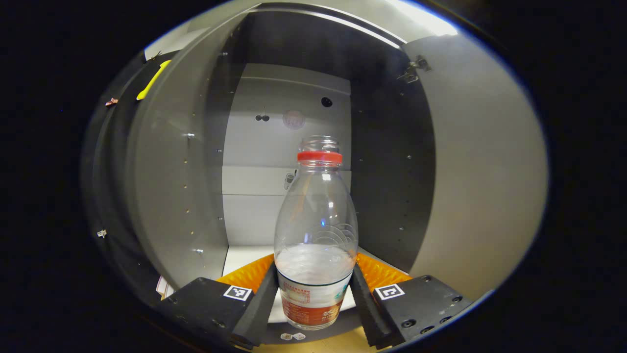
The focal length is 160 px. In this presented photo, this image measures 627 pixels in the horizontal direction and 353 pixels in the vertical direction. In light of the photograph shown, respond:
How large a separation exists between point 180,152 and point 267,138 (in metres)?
0.279

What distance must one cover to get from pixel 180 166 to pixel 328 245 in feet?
0.546

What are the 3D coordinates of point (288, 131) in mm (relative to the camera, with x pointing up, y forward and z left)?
(147, 403, 63)

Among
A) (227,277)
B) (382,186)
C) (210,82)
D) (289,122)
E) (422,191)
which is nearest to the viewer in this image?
(227,277)

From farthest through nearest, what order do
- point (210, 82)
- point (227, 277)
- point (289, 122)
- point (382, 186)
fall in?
point (289, 122) > point (382, 186) > point (210, 82) > point (227, 277)

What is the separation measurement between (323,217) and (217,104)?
28.6 centimetres

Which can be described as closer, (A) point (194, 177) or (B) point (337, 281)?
(B) point (337, 281)

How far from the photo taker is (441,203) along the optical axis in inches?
7.47

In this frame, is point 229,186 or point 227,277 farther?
point 229,186

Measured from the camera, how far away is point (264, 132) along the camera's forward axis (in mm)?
381

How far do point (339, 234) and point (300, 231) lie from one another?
0.024 meters

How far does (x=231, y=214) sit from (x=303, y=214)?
0.346 meters

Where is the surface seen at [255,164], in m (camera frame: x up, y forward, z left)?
(0.041, 0.377, 0.142)

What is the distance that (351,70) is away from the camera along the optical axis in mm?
385

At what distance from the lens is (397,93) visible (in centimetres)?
26.9

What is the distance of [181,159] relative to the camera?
124 millimetres

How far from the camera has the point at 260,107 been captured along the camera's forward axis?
1.225ft

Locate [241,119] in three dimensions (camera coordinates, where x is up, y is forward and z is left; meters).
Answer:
(0.179, 0.359, 0.186)

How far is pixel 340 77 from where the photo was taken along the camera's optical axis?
1.479 feet

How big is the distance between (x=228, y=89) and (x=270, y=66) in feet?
0.721

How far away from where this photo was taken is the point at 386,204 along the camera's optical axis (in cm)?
32.5

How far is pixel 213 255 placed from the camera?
0.678ft

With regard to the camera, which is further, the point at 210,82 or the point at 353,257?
the point at 210,82
